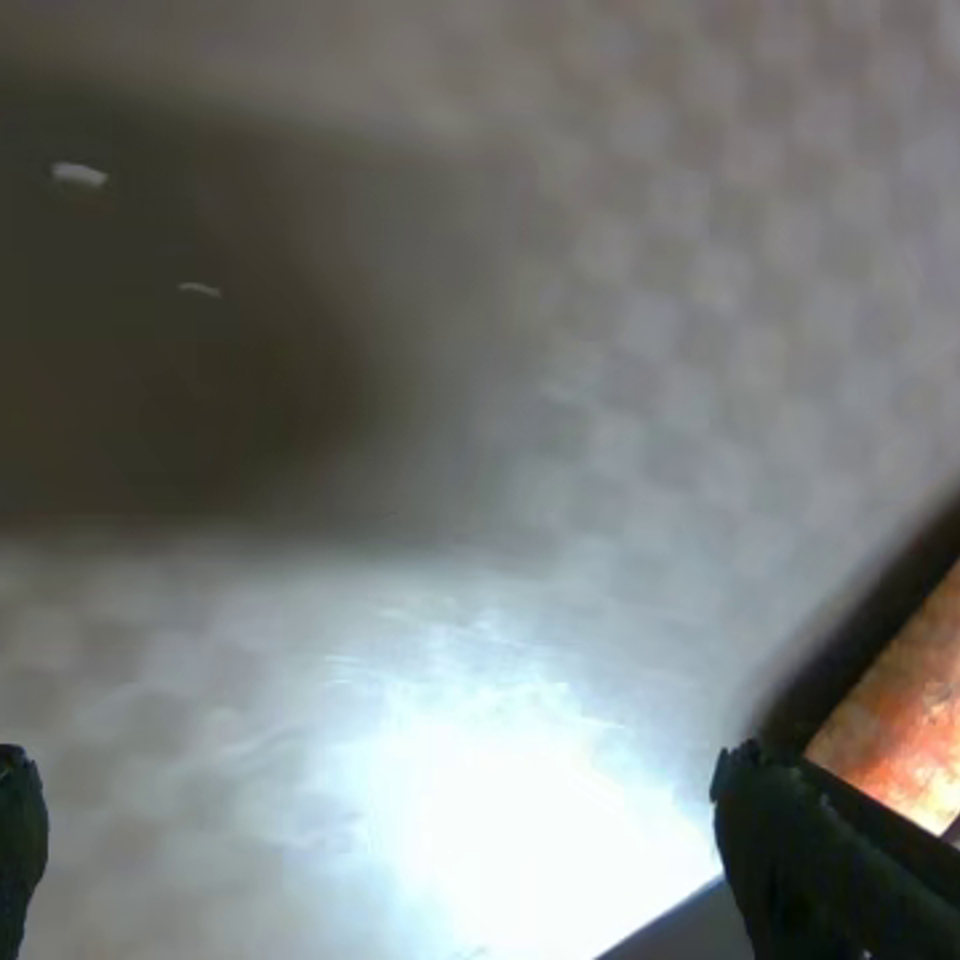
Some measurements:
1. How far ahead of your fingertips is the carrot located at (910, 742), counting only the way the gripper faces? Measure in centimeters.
5 centimeters
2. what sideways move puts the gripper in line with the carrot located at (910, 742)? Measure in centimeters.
10 centimeters right
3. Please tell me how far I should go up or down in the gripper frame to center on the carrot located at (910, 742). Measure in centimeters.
4 centimeters down
